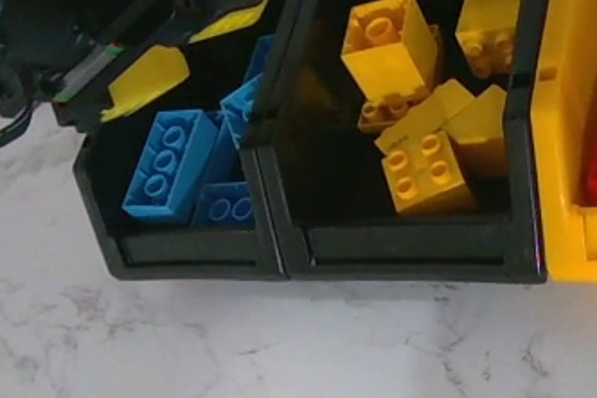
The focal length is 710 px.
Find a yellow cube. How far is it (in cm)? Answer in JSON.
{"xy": [387, 47], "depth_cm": 32.4}
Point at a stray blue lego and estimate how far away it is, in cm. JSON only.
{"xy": [180, 143], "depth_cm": 39.4}
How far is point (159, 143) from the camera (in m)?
0.406
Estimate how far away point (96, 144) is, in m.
0.378
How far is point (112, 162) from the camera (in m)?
0.388
